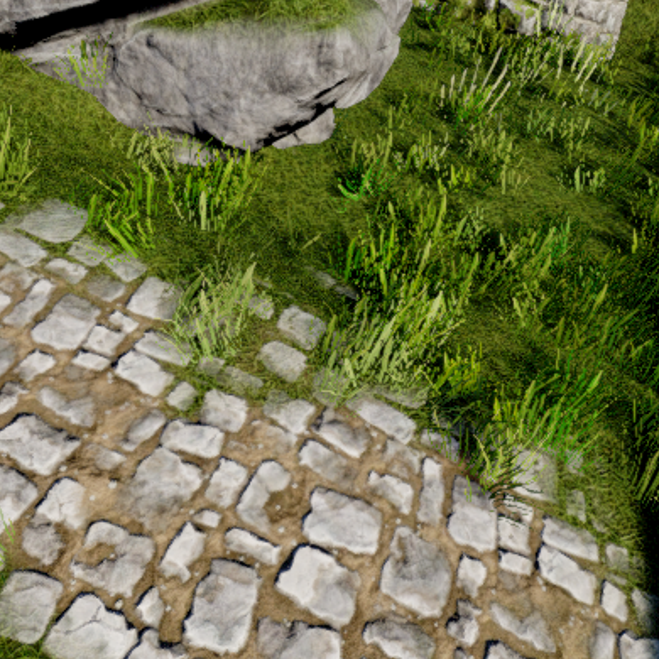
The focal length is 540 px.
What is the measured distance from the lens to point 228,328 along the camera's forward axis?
12.3ft

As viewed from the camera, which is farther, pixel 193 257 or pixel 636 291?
pixel 636 291

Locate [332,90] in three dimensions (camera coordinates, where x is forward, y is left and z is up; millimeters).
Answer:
(4663, -28, 2161)

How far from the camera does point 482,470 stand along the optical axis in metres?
3.47

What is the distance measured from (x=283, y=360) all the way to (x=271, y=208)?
2.01m

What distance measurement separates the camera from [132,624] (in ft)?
8.71

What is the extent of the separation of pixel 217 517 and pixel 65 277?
6.34ft

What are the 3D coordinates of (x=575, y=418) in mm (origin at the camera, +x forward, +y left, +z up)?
(3637, -1651, -573)

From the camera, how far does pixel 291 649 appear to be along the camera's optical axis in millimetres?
2733

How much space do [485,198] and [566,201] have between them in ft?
3.45

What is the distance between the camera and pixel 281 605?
284 centimetres

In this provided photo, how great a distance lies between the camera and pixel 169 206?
4589mm

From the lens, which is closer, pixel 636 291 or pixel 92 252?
pixel 92 252

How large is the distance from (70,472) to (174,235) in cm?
195

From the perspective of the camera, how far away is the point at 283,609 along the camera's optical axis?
111 inches

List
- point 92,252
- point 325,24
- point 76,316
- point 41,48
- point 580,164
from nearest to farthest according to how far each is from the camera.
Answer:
point 76,316 < point 92,252 < point 325,24 < point 41,48 < point 580,164

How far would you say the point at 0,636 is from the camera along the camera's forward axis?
2.52m

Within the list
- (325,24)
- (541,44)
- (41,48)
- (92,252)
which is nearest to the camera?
(92,252)

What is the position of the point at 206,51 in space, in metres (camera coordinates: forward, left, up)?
(4.41, 1.03, 2.37)

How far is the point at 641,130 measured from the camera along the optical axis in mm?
7026

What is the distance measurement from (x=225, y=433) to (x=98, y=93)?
12.3 feet

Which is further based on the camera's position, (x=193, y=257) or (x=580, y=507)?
(x=193, y=257)

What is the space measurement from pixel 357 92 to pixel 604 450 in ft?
11.9
